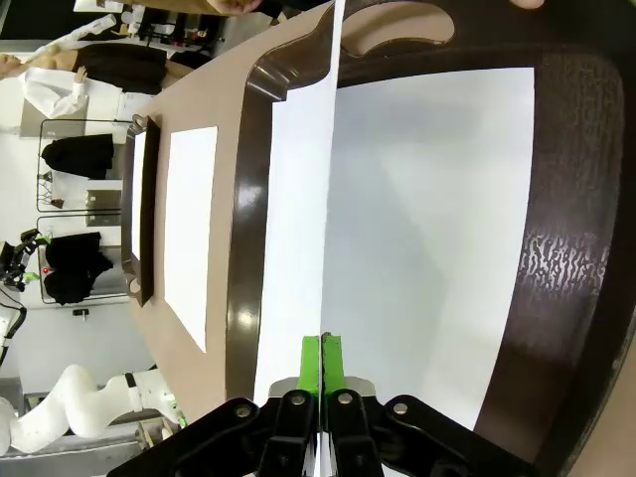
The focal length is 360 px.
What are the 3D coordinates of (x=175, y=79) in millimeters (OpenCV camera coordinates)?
(-951, -1124, 2055)

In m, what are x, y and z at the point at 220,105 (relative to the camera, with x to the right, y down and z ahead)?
(-0.112, -0.163, 0.374)

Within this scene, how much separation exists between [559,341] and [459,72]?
13.4 centimetres

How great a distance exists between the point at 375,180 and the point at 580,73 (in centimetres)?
12.6

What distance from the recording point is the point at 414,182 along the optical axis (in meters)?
0.180

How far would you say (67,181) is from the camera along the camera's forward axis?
3663mm

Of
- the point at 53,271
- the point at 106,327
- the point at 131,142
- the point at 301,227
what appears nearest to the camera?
the point at 301,227

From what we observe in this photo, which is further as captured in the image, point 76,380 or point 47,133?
point 47,133

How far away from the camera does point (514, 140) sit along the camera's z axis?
136mm

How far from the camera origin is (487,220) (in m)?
0.149

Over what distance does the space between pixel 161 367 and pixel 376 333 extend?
2.139ft

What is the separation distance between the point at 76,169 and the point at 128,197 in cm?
364.4

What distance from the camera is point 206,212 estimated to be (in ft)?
1.334

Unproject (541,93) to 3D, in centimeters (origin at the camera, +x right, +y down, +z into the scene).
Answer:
(9.5, -6.7, 12.3)

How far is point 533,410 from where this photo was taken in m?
0.130

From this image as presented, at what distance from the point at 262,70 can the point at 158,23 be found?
125.23 inches

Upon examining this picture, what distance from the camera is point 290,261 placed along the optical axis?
10.72 inches

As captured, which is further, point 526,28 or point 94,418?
point 94,418

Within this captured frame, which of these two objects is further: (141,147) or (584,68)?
(141,147)

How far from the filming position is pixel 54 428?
719mm

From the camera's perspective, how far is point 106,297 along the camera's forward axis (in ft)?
15.058

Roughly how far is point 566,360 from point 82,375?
1104mm

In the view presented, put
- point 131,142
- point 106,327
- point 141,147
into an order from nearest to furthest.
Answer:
point 141,147 < point 131,142 < point 106,327
